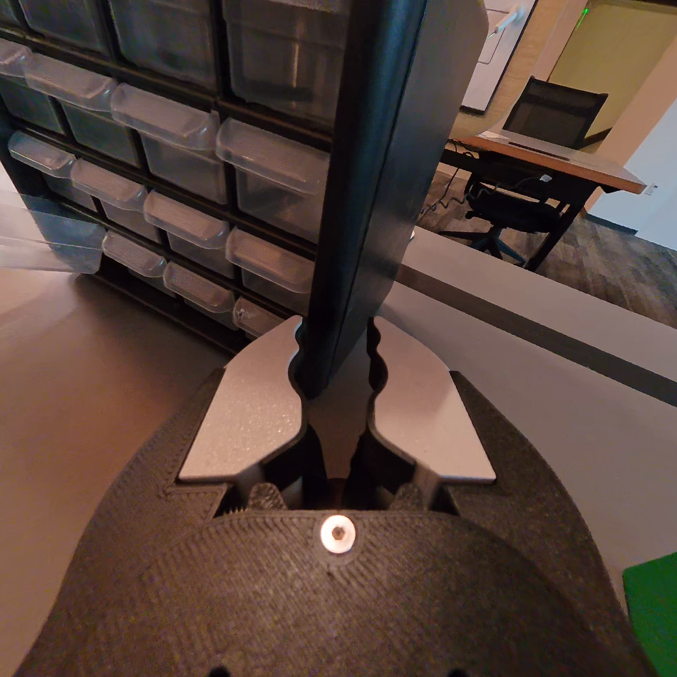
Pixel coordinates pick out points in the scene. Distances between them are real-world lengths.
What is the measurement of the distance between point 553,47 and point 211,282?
22.110ft

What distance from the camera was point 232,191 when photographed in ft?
0.462

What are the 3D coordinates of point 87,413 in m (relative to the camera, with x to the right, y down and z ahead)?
(-0.153, 0.046, 0.173)

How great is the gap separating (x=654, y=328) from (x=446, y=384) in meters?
0.492

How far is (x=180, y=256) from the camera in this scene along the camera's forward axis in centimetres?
19.1

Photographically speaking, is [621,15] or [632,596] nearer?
[632,596]

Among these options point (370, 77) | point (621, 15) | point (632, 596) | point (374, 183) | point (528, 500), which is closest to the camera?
point (528, 500)

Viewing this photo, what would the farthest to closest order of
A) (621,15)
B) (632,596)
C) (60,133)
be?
1. (621,15)
2. (60,133)
3. (632,596)

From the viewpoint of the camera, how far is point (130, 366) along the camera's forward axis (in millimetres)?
202

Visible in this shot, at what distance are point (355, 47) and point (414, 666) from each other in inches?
5.01

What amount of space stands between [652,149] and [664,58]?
1.471 meters

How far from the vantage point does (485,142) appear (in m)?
1.194

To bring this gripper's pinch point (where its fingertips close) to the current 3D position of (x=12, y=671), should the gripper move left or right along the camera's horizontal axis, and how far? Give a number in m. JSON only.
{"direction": "left", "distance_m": 0.119}

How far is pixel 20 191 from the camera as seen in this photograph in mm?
205

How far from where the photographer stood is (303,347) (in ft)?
0.411

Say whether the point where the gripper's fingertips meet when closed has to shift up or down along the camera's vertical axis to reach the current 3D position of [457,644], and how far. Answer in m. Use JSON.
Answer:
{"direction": "down", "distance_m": 0.050}

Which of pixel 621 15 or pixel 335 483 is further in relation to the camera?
pixel 621 15

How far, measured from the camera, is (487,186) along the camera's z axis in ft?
5.529

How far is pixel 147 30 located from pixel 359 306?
15.0 cm

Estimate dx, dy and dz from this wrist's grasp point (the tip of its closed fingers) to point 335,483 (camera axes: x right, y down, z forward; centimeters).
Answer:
(-0.2, 9.6, 2.7)

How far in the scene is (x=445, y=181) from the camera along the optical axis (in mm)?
3389

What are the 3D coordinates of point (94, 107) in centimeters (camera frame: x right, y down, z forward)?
(-11.6, -10.9, 13.5)

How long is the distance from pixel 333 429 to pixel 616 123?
232.45 inches

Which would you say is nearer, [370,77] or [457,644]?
[457,644]

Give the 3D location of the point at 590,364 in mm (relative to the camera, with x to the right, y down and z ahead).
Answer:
(268, 28, 302)

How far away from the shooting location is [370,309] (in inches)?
8.74

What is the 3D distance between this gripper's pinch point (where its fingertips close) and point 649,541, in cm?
24.4
